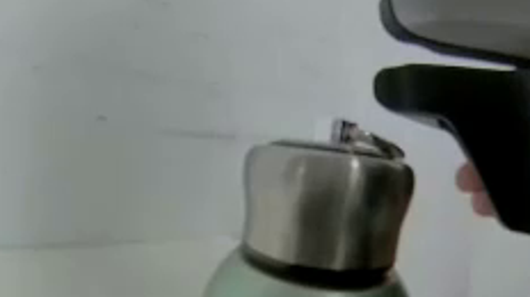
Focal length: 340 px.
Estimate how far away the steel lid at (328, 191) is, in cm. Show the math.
Physical size: about 3.7 cm
Endpoints: (325, 272), (330, 142)
Size in pixels = sqrt((330 - 325)^2 + (272 - 142)^2) = 130 px
Depth = focal length * physical size / size in pixels = 340 * 3.7 / 130 = 9.7 cm
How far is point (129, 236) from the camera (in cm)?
37.6
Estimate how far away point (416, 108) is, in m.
0.14
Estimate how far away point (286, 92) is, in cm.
48.9
